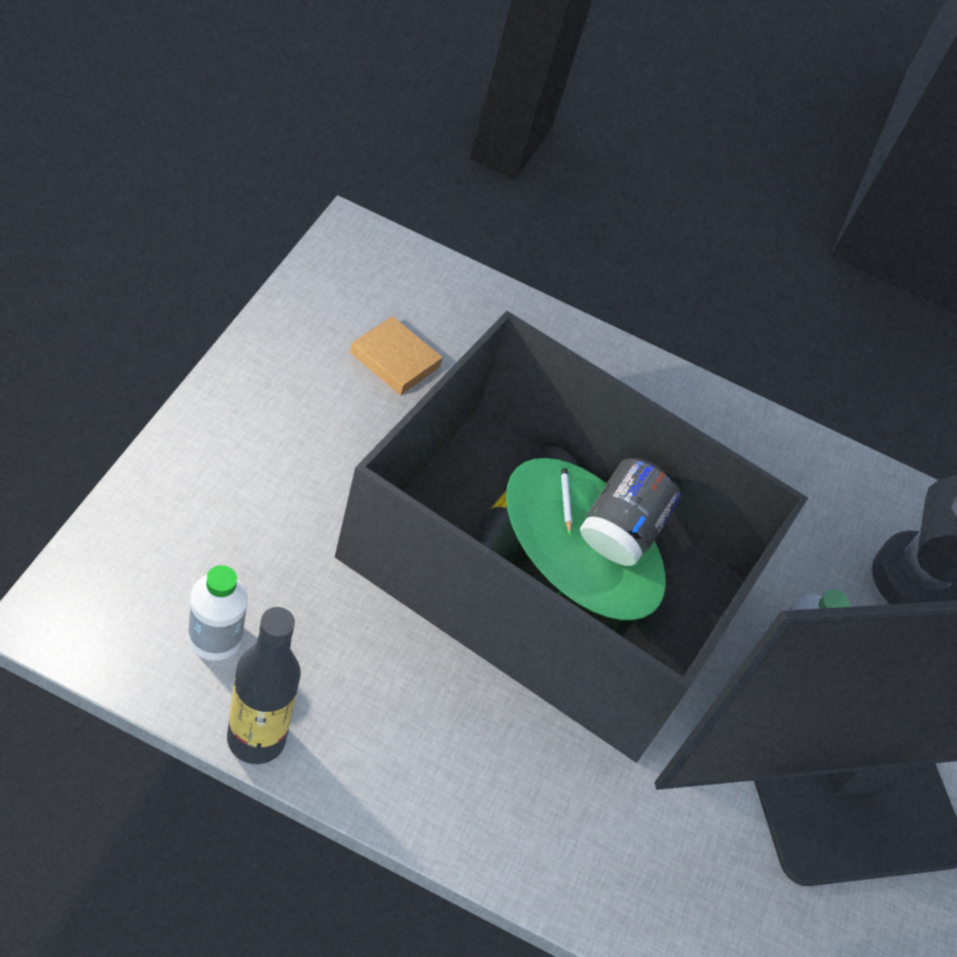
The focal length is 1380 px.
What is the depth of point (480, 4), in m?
3.510
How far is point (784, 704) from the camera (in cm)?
122.4
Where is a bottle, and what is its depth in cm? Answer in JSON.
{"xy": [264, 691], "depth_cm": 126.1}
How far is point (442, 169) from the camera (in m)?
3.103
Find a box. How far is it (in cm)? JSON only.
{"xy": [395, 355], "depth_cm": 171.0}
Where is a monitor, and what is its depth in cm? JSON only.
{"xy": [847, 721], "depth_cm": 128.4}
